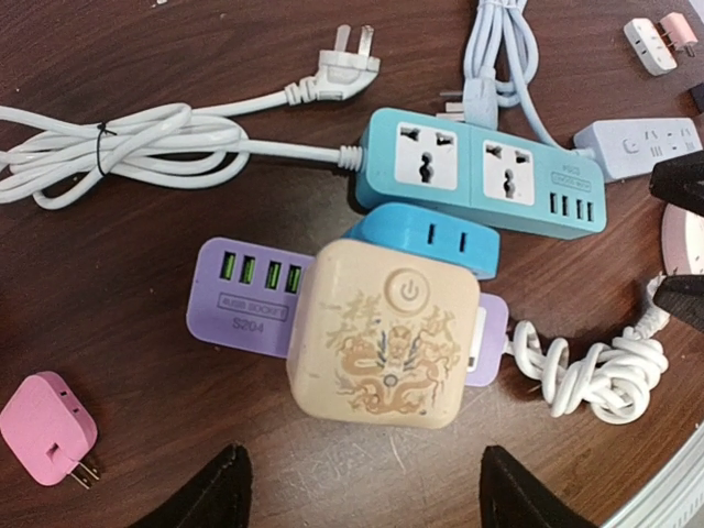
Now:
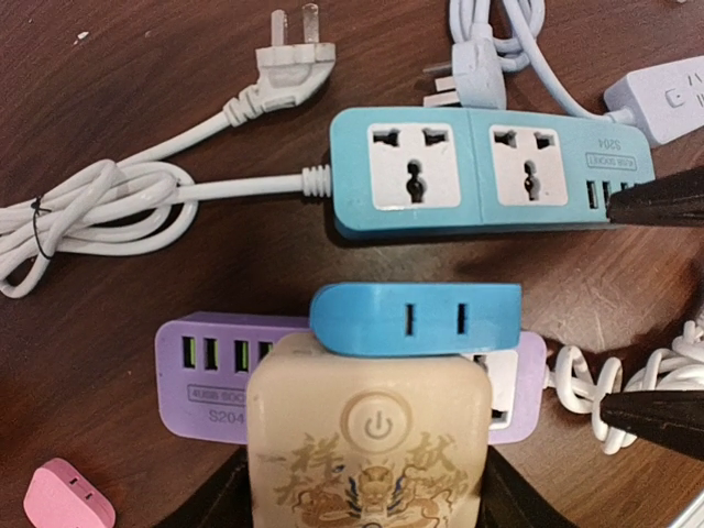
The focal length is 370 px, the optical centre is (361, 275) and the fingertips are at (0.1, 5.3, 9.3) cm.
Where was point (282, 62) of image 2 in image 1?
[341, 63]
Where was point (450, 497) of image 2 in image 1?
[447, 364]
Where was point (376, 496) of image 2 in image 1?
[397, 351]
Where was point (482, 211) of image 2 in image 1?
[471, 198]
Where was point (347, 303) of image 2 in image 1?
[392, 214]
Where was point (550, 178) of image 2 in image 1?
[523, 185]
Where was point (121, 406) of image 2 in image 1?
[133, 322]
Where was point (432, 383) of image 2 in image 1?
[444, 274]
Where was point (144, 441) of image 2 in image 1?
[149, 358]
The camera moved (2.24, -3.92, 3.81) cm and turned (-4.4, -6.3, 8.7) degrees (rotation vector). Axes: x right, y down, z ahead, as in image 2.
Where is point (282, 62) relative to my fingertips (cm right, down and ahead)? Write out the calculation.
In image 1: (341, 63)
Lens distortion: large, but it mostly cancels out here
Corrected for the turn = (341, 63) rotated by (4.4, 6.3, -8.7) degrees = (346, 27)
Shift in x = 346 - 282 = 64 px
Pixels from centre = 346 - 361 = -15 px
Depth = (focal length · move right - pixels from centre · move ahead) / shift = (370 · 2.24 - (-15) · 3.81) / 64 = (828.8 - (-57.15)) / 64 = 885.95 / 64 = 13.8 cm
Right of the camera ≈ -3.4 cm
Down from the camera ≈ -9.1 cm
From the fingertips = (right, down, depth) - fingertips = (-3.4, -9.1, 13.8) - (0.1, 5.3, 9.3) = (-3.5, -14.4, 4.5) cm
Would closing now pinch that exact spot? no
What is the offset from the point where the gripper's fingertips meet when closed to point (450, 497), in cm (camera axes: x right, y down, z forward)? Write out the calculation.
In image 1: (447, 364)
Lens distortion: too large to triangulate
Depth ≈ 7.5 cm
Right of the camera ≈ 2.1 cm
Down from the camera ≈ 5.2 cm
From the fingertips = (right, down, depth) - fingertips = (2.1, 5.2, 7.5) - (0.1, 5.3, 9.3) = (2.0, -0.1, -1.8) cm
Would closing now pinch that exact spot? yes
